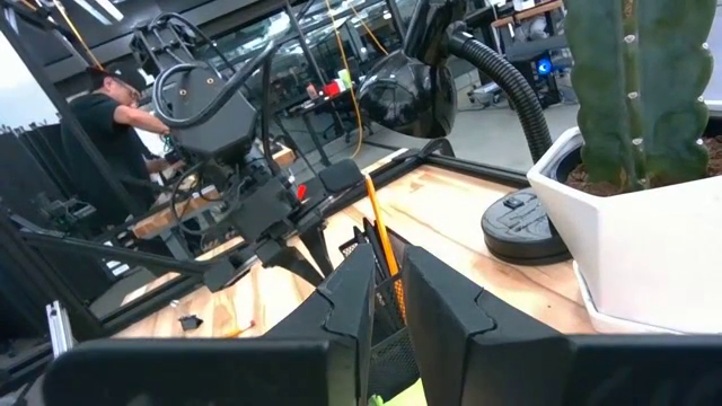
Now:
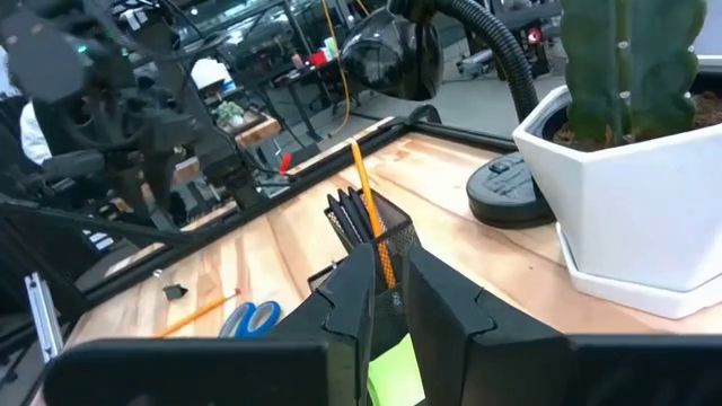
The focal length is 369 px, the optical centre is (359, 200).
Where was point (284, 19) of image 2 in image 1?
[299, 52]
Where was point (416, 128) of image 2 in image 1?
[430, 160]
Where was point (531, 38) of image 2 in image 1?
[542, 69]
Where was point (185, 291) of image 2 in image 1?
[200, 322]
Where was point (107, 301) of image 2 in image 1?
[124, 330]
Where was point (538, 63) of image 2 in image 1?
[549, 93]
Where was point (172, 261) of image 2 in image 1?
[188, 291]
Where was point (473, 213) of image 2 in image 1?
[488, 249]
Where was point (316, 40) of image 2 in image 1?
[330, 71]
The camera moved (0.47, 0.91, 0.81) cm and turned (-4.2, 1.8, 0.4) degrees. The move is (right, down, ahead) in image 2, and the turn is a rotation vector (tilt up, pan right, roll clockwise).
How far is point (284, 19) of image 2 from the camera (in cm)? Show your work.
Same point in image 1: (299, 52)
Lens distortion: small
With the camera's turn undone = (299, 52) rotated by (4.2, -1.8, -0.4) degrees = (284, 19)
Parallax in x = 284 − 284 = 0 px, too small to triangulate
Depth by eye ≈ 409.1 cm
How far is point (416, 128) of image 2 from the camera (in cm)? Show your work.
Same point in image 1: (430, 160)
Lens distortion: small
With the camera's turn undone = (430, 160) rotated by (4.2, -1.8, -0.4) degrees = (418, 132)
Parallax in y = 132 − 128 = 4 px, too small to triangulate
Depth by eye ≈ 77.2 cm
